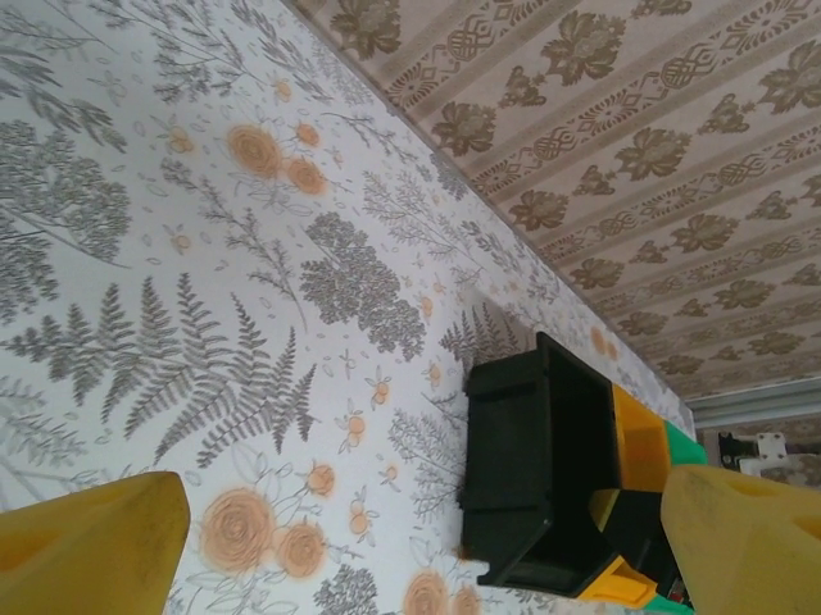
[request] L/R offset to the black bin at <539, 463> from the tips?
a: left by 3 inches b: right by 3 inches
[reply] b
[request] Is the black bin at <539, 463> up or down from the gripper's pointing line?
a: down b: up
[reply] a
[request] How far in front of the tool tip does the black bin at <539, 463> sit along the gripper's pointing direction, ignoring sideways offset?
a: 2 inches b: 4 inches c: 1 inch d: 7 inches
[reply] d
